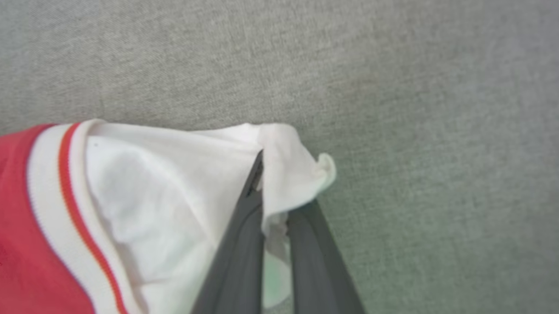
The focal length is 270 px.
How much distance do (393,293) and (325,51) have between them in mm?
104

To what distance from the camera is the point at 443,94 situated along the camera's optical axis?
0.355ft

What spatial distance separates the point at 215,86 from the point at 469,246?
0.406ft

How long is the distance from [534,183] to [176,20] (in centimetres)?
16.7

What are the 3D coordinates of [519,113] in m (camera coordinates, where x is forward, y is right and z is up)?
(0.105, 0.096, 0.017)

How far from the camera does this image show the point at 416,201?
11.0cm

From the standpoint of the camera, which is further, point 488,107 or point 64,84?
point 64,84

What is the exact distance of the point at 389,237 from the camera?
4.38 inches

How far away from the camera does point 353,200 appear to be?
0.113m

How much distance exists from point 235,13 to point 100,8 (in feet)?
0.235

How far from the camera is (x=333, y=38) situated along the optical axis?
0.113 m

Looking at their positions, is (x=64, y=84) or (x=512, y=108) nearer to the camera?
(x=512, y=108)

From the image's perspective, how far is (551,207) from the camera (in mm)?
104

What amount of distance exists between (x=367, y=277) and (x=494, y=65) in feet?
0.331

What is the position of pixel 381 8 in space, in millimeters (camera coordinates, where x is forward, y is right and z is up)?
(111, 43, 64)

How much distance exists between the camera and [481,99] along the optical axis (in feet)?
0.349

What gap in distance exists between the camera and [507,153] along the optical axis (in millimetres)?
105

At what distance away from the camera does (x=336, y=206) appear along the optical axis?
114 millimetres

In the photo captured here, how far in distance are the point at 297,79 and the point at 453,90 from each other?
0.064 metres

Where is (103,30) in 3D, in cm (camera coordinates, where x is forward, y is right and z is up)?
(12.5, -8.7, 6.3)
